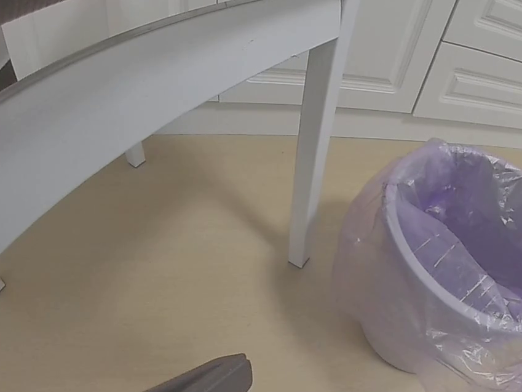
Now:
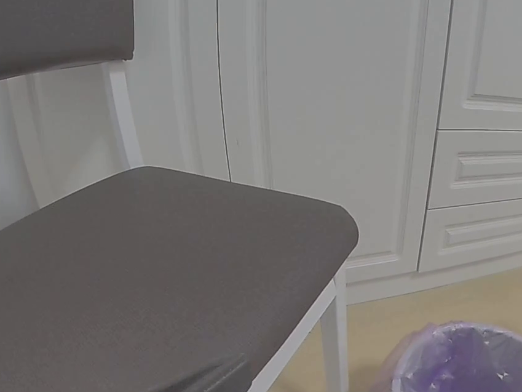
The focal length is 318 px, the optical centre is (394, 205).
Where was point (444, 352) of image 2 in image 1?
[446, 176]
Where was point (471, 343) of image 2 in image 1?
[476, 175]
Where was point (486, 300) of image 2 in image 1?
hidden
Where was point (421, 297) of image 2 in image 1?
[408, 146]
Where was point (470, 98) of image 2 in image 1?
out of view
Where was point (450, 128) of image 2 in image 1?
out of view
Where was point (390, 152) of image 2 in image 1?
out of view
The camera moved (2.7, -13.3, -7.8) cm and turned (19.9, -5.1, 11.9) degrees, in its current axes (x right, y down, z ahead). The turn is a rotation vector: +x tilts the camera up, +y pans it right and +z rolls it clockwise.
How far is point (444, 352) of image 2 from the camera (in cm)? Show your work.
Same point in image 1: (446, 176)
Lens distortion: too large to triangulate
Estimated depth ≈ 43.3 cm
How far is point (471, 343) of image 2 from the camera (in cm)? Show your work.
Same point in image 1: (476, 175)
Lens distortion: too large to triangulate
Estimated depth ≈ 44.1 cm
